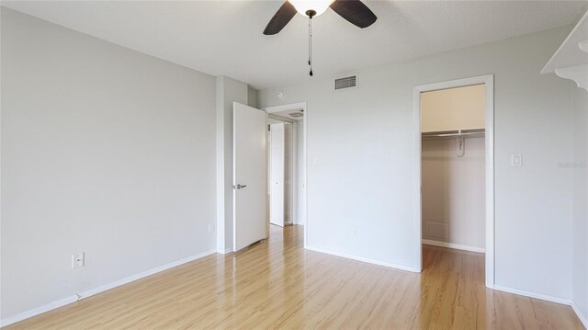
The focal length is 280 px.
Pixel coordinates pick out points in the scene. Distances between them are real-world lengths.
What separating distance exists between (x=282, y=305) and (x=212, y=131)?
236cm

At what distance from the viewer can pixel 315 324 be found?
2082mm

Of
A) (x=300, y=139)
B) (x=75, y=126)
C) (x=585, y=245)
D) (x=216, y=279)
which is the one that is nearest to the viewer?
(x=585, y=245)

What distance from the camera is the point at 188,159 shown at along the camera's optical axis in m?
3.41

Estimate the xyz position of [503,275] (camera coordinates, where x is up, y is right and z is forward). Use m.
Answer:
(-1.04, 1.97, 2.61)

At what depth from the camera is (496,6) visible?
2.06 meters

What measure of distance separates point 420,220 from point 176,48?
10.3 ft

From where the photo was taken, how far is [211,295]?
254 centimetres

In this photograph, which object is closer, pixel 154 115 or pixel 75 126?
pixel 75 126

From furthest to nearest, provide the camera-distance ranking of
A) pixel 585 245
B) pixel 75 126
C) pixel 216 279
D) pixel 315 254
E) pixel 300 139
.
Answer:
pixel 300 139 > pixel 315 254 > pixel 216 279 > pixel 75 126 > pixel 585 245

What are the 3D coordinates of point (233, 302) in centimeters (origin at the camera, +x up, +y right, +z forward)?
(-119, -52, 240)

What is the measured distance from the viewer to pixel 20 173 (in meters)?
2.12

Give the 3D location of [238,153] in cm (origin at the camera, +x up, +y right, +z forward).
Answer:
(15, -74, 371)

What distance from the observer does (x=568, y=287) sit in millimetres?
2344

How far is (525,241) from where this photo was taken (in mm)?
2514

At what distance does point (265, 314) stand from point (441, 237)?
2.93m

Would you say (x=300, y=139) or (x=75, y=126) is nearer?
(x=75, y=126)

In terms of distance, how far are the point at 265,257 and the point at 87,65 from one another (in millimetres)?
2769

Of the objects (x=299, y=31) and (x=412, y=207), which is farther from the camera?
(x=412, y=207)

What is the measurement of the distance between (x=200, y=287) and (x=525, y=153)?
3.28 metres

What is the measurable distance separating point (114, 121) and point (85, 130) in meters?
0.26

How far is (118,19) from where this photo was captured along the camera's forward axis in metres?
2.25

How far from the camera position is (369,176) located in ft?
11.0
